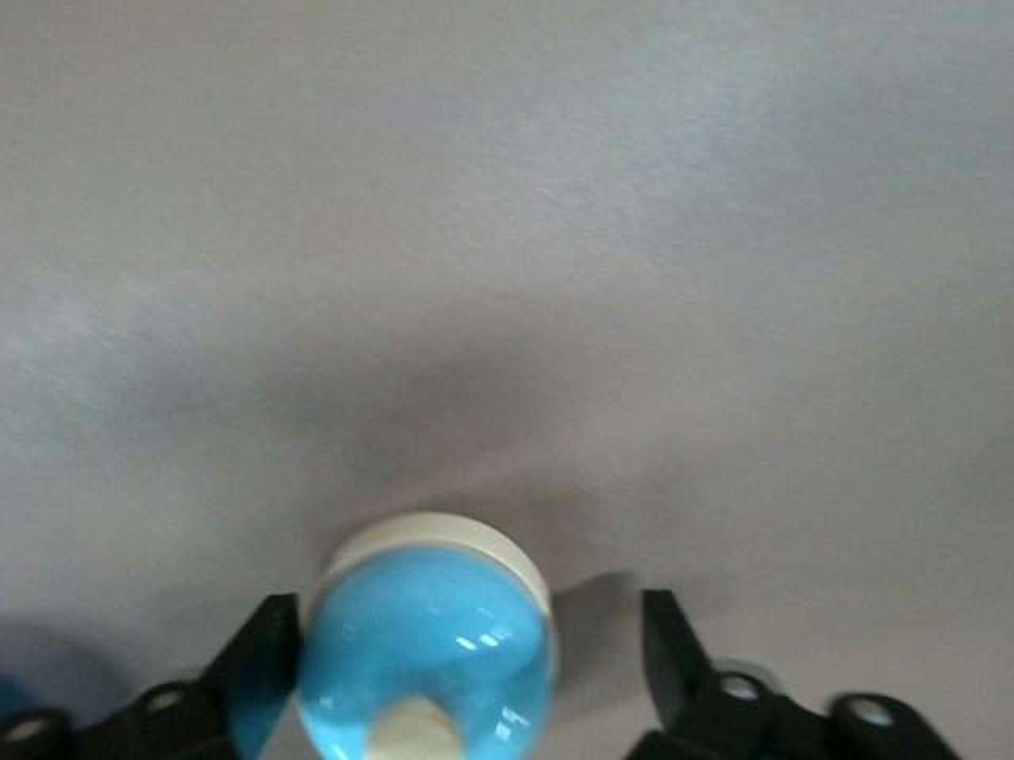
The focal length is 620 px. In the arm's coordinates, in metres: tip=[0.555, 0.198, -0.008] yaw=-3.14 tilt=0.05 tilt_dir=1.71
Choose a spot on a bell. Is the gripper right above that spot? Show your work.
Bell: pixel (428, 657)
Going straight down, the gripper lands at: (470, 605)
Error right in the image ≈ -0.007 m
Error up in the image ≈ 0.008 m, ignoring height (the point only appears below the landing spot because of the viewpoint)
Image right, in the arm's axes = (cos(yaw), sin(yaw)) = (cos(-3.14), sin(-3.14)) = (-1.000, -0.002)
Image up, in the arm's axes = (-sin(yaw), cos(yaw)) = (0.002, -1.000)
Move = error right · image right + error up · image up = -0.007 · (-1.000, -0.002) + 0.008 · (0.002, -1.000) = (0.007, -0.008) m
Goal = tip + move = (0.555, 0.198) + (0.007, -0.008) = (0.562, 0.190) m
Distance to move = √(0.007² + (-0.008)²) = 0.011 m
Lined up (within 0.02 m)? 0.011 < 0.02, so yes
